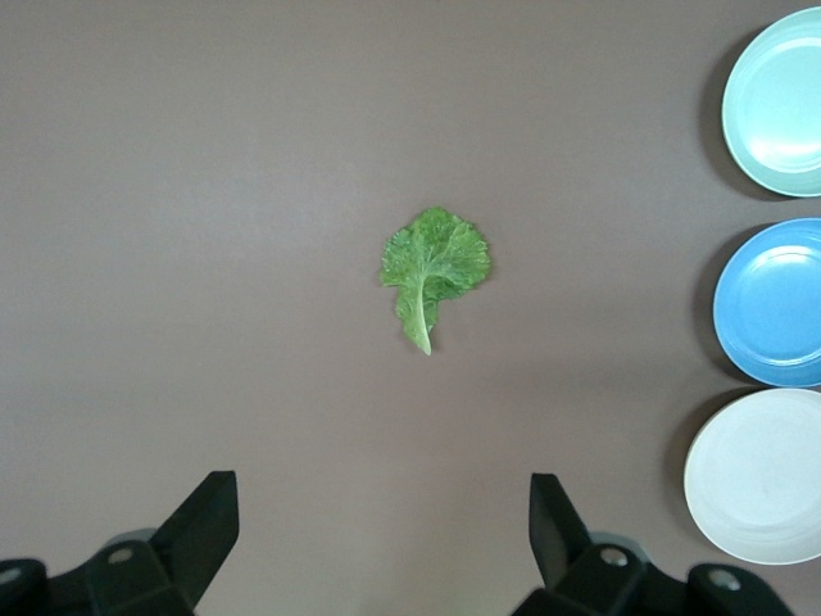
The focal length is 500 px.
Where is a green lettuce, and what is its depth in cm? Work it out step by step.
Pixel: (434, 262)
Endpoints: (396, 313), (465, 220)
Span in the image = √((465 − 396)² + (313 − 220)²) = 116 px
Physical span ≈ 14.0 cm
Distance from the camera = focal length × physical span ÷ span in the image = 500 × 14.0 ÷ 116 = 60.3 cm
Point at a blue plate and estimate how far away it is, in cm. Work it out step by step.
Pixel: (775, 300)
Endpoints: (766, 229), (766, 384)
Span in the image = 384 − 229 = 155 px
Physical span ≈ 18.5 cm
Distance from the camera = focal length × physical span ÷ span in the image = 500 × 18.5 ÷ 155 = 59.7 cm
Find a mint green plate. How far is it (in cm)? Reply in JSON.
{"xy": [775, 102], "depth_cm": 55.3}
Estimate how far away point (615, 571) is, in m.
0.099
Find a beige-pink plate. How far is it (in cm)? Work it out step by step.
Pixel: (757, 475)
Endpoints: (752, 394), (752, 562)
Span in the image = 562 − 394 = 168 px
Physical span ≈ 21.4 cm
Distance from the camera = focal length × physical span ÷ span in the image = 500 × 21.4 ÷ 168 = 63.7 cm
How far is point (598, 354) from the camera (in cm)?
61.4
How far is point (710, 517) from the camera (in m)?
0.615
